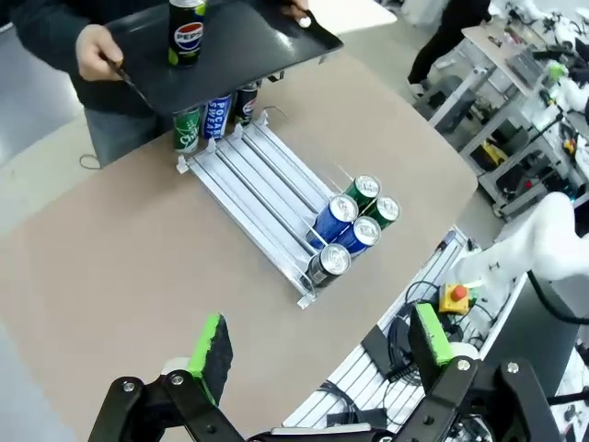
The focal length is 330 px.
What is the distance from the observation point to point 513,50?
71.11 inches

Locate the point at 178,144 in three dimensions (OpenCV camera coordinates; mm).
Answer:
(-249, -187, 627)

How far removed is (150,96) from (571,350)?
139.9 centimetres

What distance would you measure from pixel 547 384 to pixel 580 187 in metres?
1.760

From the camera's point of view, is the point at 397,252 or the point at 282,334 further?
the point at 397,252

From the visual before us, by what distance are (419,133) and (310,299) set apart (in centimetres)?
61.9

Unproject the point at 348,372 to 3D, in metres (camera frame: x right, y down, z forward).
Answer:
(0.113, 0.323, 0.737)

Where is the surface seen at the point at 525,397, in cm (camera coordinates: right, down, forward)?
(6.8, 4.9, 7.6)

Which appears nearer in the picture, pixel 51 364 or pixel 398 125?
pixel 51 364

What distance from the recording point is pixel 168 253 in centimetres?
57.8

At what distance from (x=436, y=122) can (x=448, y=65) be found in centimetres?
127.1

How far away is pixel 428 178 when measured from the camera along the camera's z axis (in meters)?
0.852

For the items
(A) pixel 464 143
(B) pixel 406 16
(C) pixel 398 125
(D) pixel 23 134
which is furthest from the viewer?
(B) pixel 406 16

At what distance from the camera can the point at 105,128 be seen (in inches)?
27.23

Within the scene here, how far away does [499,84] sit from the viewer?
8.787 feet

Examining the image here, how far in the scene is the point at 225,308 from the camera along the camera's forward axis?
57.1cm

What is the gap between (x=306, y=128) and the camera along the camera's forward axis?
2.582 feet

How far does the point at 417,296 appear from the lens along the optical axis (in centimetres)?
87.7

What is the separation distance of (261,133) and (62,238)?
0.486m

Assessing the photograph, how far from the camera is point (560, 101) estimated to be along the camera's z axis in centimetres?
157.4

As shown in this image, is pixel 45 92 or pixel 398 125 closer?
pixel 398 125

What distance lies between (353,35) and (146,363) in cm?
301.9

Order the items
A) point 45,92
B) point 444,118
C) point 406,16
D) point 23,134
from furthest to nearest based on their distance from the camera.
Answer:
point 406,16 > point 444,118 > point 45,92 > point 23,134
